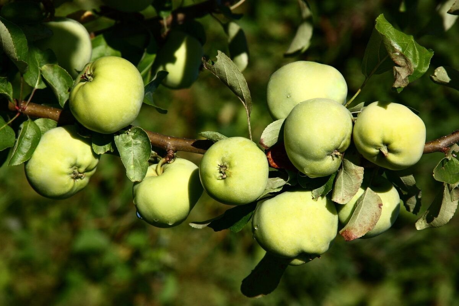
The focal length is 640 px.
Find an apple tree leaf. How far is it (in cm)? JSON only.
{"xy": [231, 80], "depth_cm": 55.9}
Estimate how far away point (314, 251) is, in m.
0.542
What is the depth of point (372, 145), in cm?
50.2
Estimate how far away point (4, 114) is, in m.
0.554
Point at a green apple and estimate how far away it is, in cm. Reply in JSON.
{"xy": [295, 225], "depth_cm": 53.6}
